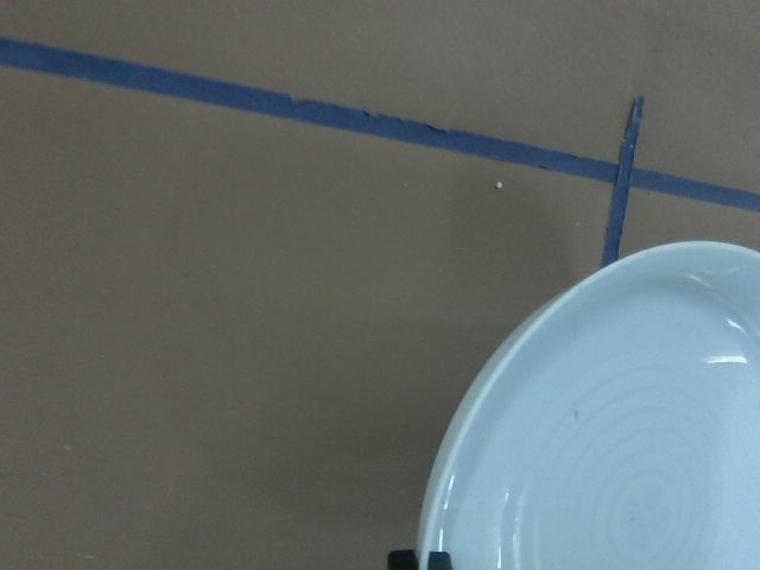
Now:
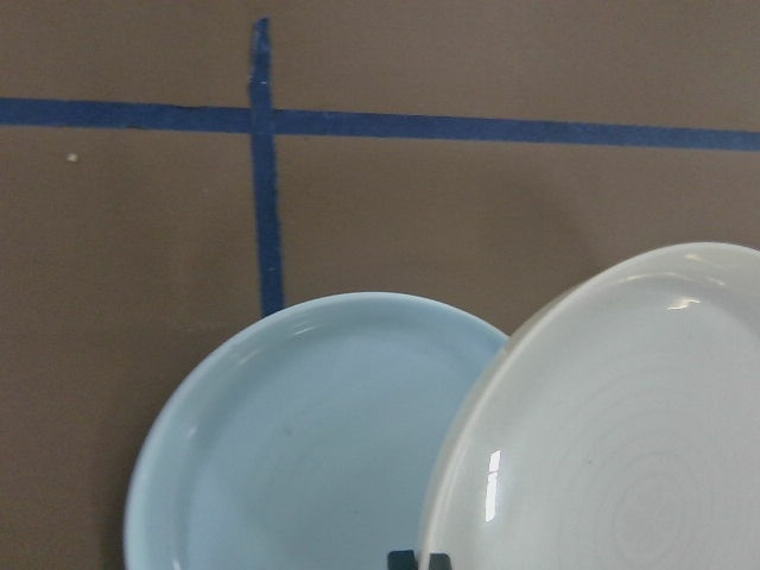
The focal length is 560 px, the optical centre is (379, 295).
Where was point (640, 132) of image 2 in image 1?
out of view
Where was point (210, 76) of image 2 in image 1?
[597, 133]
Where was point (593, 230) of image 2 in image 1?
out of view
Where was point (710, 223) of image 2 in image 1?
out of view
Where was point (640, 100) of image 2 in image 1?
out of view
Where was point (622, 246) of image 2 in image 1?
out of view
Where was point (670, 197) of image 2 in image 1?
out of view
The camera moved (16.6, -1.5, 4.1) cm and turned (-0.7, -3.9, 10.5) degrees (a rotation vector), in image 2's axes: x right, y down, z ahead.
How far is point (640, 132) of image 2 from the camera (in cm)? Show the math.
In image 1: out of view, so can't triangulate
Estimated depth ~ 25.2 cm
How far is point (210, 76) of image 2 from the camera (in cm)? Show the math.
In image 1: (597, 133)
Lens distortion: small
Without the rotation = (597, 133) rotated by (0.7, 3.9, -10.5) degrees = (608, 79)
Disparity in x = 608 - 210 = 398 px
Pixels from centre = 608 - 379 = 229 px
Depth = (focal length * move right - pixels from centre * move ahead) / disparity = (560 * 16.6 - 229 * 4.1) / 398 = (9296 - 938.9) / 398 = 8357.1 / 398 = 21.0 cm
